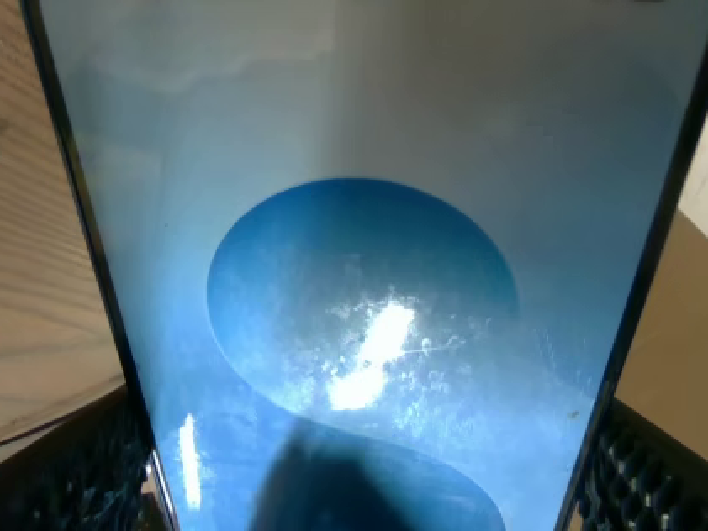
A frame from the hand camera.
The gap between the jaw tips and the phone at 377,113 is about 55 millimetres.
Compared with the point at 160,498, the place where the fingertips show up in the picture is higher.
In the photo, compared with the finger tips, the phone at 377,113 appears higher.
